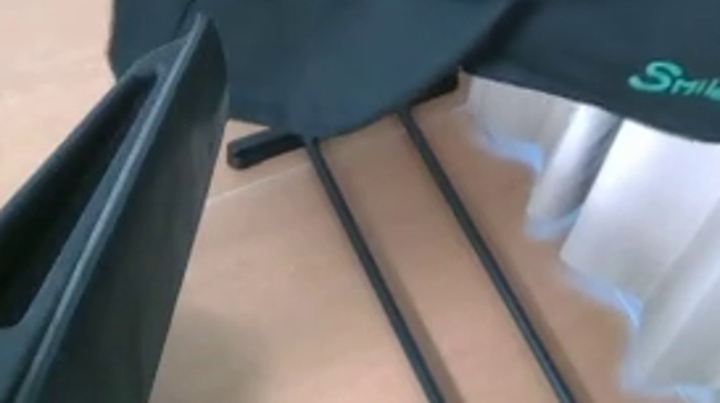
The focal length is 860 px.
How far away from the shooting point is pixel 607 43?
23.32 inches

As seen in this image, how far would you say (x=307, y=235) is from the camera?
4.260 ft

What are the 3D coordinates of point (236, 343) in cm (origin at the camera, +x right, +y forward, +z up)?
(-16.5, 122.3, -19.0)

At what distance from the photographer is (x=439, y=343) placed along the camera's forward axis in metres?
1.226

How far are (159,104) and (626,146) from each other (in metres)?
0.964

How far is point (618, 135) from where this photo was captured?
1018 millimetres

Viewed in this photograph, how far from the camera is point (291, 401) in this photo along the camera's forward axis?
1189mm

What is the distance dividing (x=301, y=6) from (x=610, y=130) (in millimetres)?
637

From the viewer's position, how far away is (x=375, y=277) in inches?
49.58

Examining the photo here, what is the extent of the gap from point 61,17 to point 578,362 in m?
0.995

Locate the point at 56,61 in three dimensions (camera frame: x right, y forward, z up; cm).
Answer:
(-48.2, 141.8, 22.8)

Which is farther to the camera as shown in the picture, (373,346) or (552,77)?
(373,346)

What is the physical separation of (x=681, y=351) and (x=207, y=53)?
1107 mm

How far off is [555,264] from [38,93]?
84.4 centimetres

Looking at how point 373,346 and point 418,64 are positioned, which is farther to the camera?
point 373,346

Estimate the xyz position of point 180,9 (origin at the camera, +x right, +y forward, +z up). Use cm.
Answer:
(-11.4, 55.4, 12.4)

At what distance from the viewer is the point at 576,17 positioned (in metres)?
0.575

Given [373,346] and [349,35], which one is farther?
[373,346]

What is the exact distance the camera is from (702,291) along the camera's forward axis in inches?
39.56

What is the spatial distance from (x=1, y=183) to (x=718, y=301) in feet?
3.322

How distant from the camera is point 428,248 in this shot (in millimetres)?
1291
